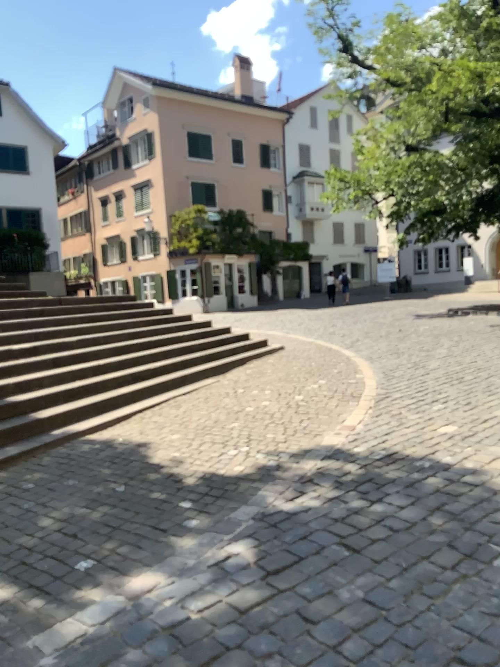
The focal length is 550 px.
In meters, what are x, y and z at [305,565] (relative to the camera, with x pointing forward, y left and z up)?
(2.85, -0.28, -1.21)

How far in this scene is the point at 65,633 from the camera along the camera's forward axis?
7.93 ft

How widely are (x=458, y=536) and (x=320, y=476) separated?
1.23m

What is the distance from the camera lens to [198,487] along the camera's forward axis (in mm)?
4020

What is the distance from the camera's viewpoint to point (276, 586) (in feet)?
8.76

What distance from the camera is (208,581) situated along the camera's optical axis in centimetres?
277

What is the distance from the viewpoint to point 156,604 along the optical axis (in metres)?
2.61

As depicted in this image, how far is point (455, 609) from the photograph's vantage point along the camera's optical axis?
2.39 m

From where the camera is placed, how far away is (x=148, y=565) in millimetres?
2969

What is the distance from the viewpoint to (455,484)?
3781mm

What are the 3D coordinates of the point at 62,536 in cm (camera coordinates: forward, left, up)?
(334, 114, -124)

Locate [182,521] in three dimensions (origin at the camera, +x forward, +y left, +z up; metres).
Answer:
(3.50, 0.44, -1.20)

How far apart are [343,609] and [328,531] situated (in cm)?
77

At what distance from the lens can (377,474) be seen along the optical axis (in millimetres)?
4070
